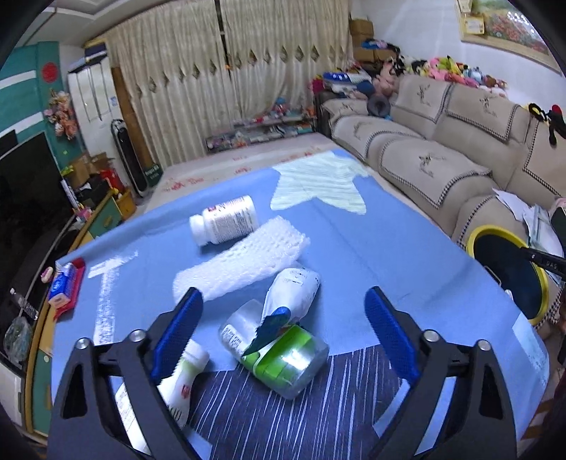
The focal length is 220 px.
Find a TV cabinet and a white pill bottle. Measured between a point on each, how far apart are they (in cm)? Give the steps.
TV cabinet: pixel (106, 219), depth ≈ 142.0 cm
White pill bottle: pixel (225, 221), depth ≈ 25.2 cm
Gap in the image plane ≈ 143.5 cm
Depth gap = 142.0 - 25.2 = 116.8 cm
Distance = √(gap in the image plane² + depth gap²) = √(143.5² + 116.8²) = 185.0 cm
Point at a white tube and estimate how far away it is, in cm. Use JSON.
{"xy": [184, 379], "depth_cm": 12.5}
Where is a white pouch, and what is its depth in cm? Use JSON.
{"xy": [295, 288], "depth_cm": 15.1}
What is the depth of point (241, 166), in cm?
180.5
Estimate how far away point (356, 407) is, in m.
0.12
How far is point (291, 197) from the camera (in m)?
0.33
